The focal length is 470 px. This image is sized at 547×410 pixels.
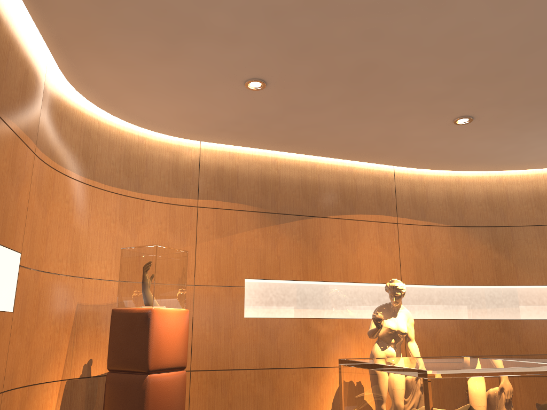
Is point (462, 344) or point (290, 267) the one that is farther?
point (462, 344)

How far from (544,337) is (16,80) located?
19.8ft

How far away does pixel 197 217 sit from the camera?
5047mm

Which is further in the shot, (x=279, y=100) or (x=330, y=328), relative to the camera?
(x=330, y=328)

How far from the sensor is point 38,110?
11.7ft

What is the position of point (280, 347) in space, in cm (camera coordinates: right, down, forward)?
(8, 151, 501)

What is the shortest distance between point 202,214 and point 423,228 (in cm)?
279

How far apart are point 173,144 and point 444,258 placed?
11.7ft

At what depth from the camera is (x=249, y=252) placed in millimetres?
5144

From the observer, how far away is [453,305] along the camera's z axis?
5771 mm

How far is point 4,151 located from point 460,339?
5.15 metres

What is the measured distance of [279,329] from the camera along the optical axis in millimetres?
5048

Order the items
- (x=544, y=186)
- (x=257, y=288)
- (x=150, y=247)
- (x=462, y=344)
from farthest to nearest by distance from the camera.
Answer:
(x=544, y=186)
(x=462, y=344)
(x=257, y=288)
(x=150, y=247)

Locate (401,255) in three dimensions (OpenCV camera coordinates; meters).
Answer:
(1.56, 0.61, 5.77)

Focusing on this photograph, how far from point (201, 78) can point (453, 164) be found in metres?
3.50

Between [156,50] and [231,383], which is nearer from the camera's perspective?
[156,50]

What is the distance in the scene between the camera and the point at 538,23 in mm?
3144

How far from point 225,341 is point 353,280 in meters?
1.64

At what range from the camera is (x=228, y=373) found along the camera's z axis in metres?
4.77

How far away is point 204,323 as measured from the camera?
4.81 meters

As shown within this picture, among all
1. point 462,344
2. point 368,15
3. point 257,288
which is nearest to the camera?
point 368,15

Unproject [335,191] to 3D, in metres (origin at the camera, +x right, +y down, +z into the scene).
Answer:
(0.74, -0.16, 5.68)

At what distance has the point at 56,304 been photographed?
3816mm
